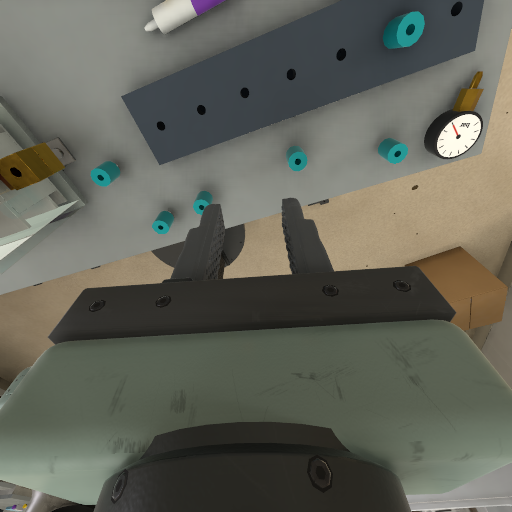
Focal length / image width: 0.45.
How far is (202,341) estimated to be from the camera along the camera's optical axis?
0.200 ft

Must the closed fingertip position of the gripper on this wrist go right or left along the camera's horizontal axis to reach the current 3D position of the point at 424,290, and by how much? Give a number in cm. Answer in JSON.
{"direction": "right", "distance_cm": 5.0}

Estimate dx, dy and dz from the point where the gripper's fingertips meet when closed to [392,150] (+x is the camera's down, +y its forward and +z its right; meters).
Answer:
(-0.068, 0.059, 0.127)

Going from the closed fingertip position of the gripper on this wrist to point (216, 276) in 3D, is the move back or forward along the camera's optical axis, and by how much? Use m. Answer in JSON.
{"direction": "back", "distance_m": 0.036}

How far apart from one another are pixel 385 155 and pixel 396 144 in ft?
0.040

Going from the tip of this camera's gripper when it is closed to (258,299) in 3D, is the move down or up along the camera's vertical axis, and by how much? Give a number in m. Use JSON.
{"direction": "down", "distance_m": 0.040}

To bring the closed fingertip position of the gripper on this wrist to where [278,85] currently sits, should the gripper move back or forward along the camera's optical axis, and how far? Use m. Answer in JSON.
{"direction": "forward", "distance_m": 0.039}

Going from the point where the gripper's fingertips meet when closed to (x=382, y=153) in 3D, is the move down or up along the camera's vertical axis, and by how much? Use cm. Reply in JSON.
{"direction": "up", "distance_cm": 7.1}

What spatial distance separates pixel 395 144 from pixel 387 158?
1.2 centimetres

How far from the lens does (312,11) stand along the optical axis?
18.8cm

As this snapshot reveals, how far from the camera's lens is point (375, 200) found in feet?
3.786

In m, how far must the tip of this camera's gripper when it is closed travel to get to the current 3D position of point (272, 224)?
1.077

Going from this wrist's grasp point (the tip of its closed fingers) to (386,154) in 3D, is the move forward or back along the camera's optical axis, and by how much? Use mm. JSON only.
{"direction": "forward", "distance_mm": 63}

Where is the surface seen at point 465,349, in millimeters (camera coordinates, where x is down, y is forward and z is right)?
(21, 54, 47)

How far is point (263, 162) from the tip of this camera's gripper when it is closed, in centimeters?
12.1

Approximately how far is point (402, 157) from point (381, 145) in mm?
24

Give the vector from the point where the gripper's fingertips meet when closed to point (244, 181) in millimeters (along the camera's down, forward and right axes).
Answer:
(-56, 109, -10)

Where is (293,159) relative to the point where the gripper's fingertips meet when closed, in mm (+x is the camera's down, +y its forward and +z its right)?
(-62, 62, 37)

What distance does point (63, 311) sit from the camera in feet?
5.302

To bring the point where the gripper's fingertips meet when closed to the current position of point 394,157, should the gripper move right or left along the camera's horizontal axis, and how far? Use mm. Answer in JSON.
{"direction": "right", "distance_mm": 131}
